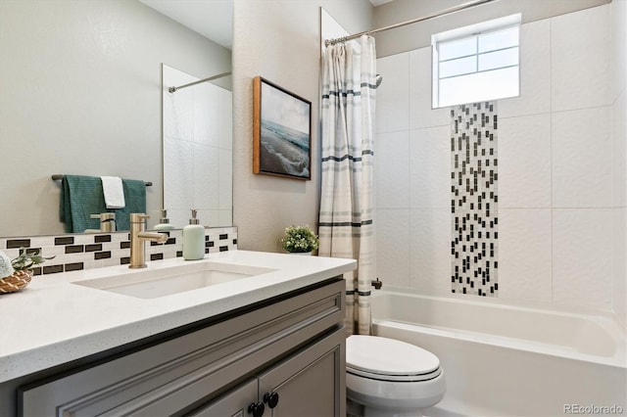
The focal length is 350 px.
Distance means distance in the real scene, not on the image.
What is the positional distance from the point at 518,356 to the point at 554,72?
1.81 m

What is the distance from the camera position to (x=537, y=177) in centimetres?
231

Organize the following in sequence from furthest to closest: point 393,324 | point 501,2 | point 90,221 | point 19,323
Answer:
1. point 501,2
2. point 393,324
3. point 90,221
4. point 19,323

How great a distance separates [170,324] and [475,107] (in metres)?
2.53

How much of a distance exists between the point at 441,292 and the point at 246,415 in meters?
2.15

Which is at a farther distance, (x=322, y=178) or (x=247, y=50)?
(x=322, y=178)

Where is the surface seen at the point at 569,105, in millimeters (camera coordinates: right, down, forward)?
(1639, -661, 2225)

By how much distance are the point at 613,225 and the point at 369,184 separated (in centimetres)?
148

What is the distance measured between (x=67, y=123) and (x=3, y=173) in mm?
207

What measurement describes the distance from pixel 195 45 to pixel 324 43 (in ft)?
3.46

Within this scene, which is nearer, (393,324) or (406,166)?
(393,324)

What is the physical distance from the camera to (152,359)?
1.93ft

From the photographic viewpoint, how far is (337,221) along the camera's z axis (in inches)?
81.4

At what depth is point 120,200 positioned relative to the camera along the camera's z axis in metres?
1.12

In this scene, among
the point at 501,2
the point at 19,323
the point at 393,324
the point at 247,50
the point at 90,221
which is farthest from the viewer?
the point at 501,2

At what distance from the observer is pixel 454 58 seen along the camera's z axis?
2.75 metres

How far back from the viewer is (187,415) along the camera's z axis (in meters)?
0.65

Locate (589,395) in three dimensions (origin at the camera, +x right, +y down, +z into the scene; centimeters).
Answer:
(121, 82, 152)

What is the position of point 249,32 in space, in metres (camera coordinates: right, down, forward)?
(-0.30, -0.83, 1.64)

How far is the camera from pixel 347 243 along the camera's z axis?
204 cm

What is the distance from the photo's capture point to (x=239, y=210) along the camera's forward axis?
160 cm

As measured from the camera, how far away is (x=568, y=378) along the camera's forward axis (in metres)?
1.56

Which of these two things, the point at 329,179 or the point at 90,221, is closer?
the point at 90,221
